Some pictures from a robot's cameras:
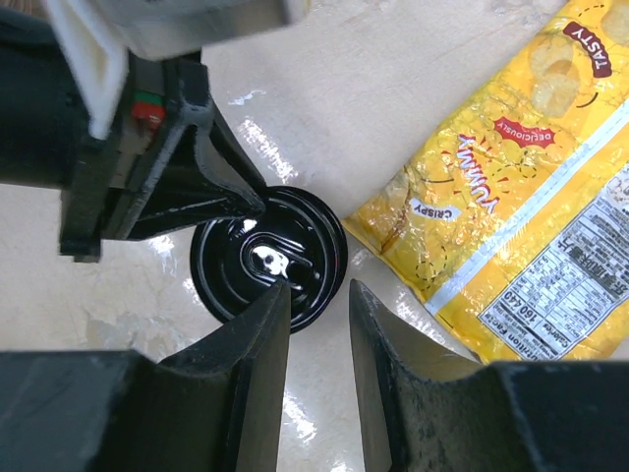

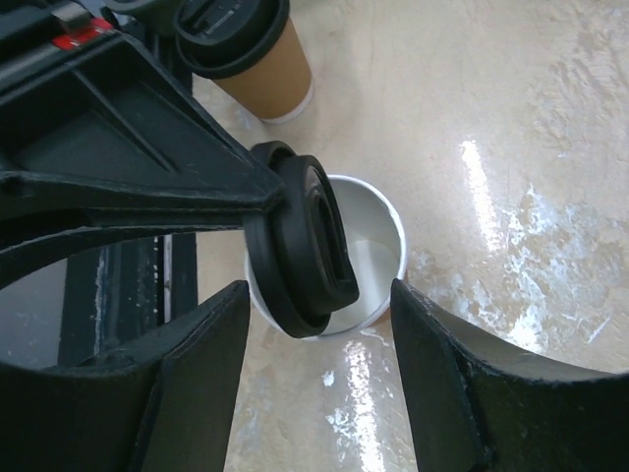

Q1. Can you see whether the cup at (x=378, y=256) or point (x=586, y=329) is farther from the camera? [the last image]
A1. the cup at (x=378, y=256)

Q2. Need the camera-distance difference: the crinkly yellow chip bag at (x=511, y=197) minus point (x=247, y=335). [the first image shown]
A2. 5.8 inches

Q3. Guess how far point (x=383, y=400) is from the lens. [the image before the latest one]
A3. 2.7 inches

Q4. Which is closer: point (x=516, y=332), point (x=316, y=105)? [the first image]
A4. point (x=516, y=332)

